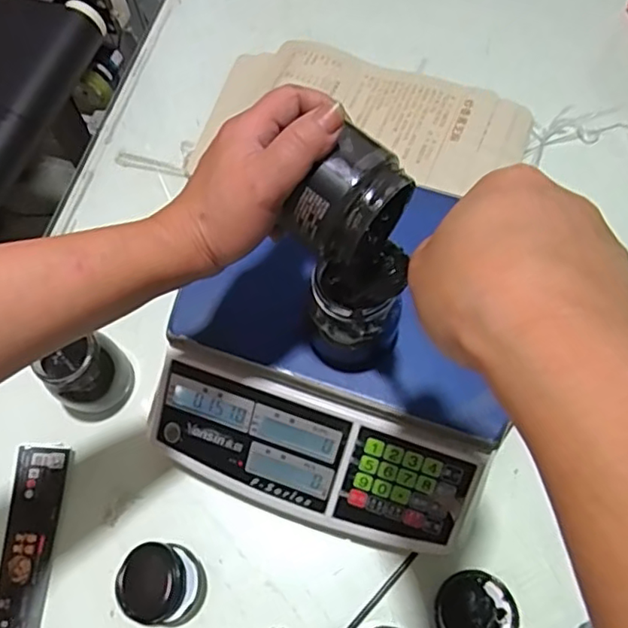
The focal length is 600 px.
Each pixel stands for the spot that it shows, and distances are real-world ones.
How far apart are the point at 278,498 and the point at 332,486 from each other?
48mm

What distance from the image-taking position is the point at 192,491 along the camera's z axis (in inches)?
21.02

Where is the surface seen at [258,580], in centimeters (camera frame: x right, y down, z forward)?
(-4.7, 22.5, 51.0)

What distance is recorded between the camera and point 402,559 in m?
0.500

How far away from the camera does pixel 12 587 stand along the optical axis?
0.499 meters

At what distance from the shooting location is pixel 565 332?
155 millimetres

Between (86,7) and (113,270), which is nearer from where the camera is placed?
(113,270)

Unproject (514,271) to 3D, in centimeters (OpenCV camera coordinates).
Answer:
(5.7, -1.2, 17.5)

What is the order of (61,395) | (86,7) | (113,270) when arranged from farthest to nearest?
(86,7) → (61,395) → (113,270)

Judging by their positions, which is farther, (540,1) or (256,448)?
(540,1)

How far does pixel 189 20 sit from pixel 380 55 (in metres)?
0.238

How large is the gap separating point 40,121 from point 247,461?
0.402 meters

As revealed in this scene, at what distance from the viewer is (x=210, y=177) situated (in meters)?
0.305

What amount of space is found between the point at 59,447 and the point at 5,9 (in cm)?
47.1

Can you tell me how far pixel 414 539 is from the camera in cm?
47.7

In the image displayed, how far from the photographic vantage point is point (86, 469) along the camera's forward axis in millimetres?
535

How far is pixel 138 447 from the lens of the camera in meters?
0.545

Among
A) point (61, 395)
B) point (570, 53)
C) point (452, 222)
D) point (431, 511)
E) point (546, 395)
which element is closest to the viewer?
point (546, 395)

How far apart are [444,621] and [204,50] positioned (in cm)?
65.7

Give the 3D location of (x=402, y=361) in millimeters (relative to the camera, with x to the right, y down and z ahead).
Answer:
(65, 35, 445)

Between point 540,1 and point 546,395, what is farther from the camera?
point 540,1

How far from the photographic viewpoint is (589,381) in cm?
14.1

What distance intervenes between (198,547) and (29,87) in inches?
18.39
